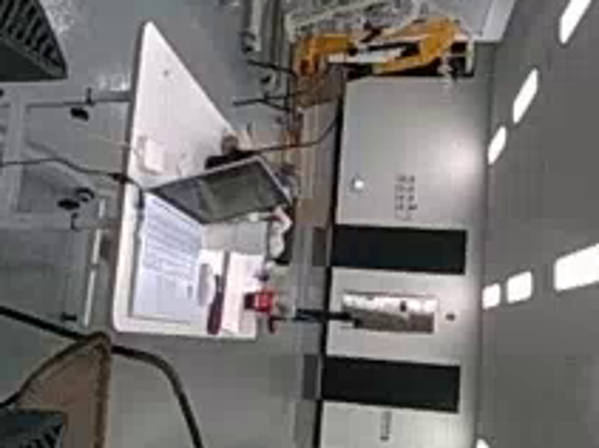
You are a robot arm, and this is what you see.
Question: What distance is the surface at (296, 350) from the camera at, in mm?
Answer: Approximately 8294 millimeters

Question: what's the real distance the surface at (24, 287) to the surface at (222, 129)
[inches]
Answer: Approximately 35.5 inches

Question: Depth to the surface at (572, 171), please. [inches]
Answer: Approximately 217.4 inches

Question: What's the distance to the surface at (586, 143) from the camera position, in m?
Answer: Approximately 5.199 meters

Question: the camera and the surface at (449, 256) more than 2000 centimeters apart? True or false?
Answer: False

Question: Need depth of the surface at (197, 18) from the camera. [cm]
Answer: Approximately 352.5 centimeters

